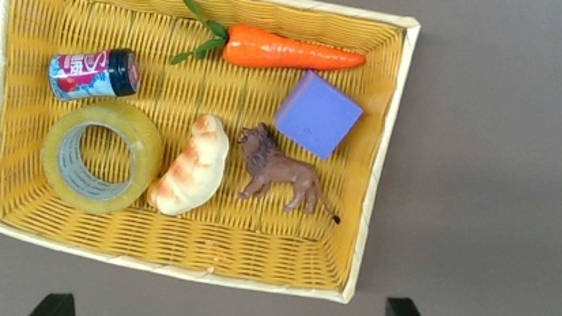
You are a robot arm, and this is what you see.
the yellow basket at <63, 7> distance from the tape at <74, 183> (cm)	18
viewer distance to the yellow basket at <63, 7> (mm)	549
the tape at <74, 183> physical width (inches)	5
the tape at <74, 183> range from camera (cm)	55
